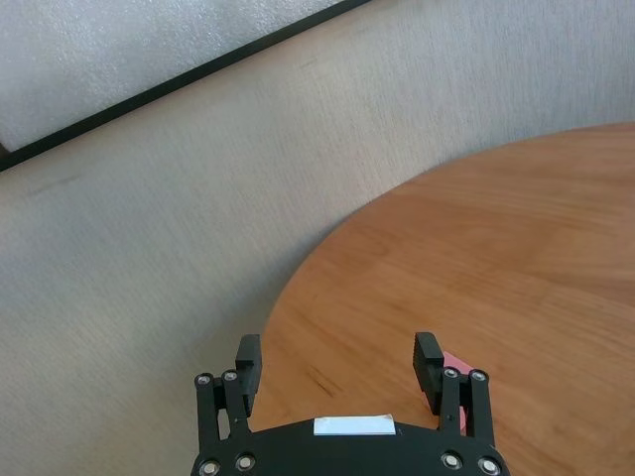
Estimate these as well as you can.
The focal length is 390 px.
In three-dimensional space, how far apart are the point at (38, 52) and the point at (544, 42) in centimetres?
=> approximately 63.9 centimeters
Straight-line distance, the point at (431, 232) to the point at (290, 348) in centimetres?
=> approximately 20.7 centimeters
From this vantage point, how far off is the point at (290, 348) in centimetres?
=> approximately 37.7 centimeters
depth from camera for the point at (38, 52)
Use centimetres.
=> approximately 35.2 centimeters
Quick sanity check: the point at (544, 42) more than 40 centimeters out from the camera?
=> yes
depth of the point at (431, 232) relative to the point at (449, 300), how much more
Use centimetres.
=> approximately 9.6 centimeters
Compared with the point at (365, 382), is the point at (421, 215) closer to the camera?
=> no
